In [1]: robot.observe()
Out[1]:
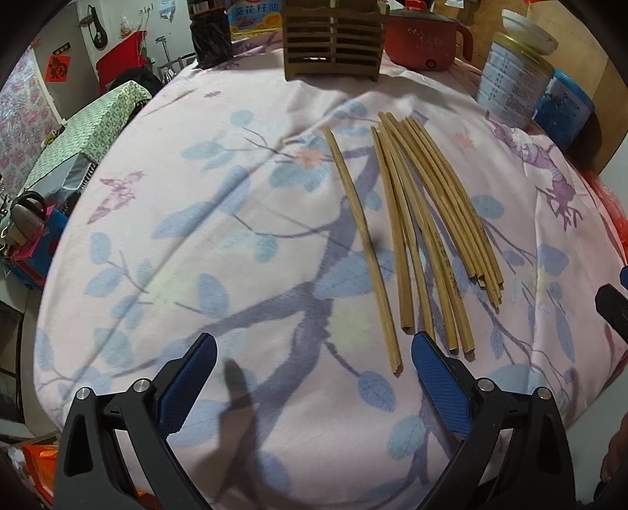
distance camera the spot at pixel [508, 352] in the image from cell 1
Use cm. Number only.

11.7

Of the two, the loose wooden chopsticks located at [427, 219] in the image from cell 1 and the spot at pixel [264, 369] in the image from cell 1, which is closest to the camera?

spot at pixel [264, 369] in the image from cell 1

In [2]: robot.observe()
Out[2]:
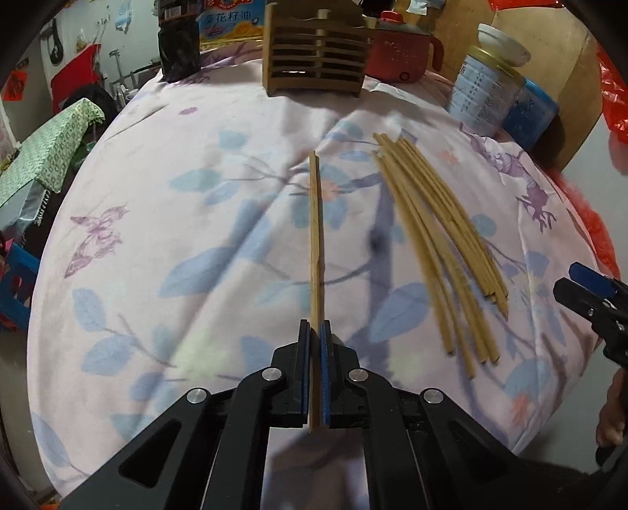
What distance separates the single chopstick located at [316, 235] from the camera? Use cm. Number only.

16.1

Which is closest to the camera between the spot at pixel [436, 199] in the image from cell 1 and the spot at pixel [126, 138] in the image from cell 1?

spot at pixel [436, 199] in the image from cell 1

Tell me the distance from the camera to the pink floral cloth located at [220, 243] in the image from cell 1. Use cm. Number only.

15.0

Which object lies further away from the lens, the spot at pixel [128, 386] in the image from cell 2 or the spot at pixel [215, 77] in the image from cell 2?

spot at pixel [215, 77] in the image from cell 2

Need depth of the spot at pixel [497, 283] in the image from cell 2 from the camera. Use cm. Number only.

16.3

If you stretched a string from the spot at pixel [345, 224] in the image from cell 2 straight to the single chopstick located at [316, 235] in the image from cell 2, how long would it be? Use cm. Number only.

2.5

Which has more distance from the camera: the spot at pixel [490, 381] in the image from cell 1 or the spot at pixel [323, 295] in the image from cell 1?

spot at pixel [323, 295] in the image from cell 1

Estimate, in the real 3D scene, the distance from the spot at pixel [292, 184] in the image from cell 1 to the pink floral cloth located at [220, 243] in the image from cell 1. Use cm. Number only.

7.0

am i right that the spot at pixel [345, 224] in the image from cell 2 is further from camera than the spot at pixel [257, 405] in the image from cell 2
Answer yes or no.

Yes

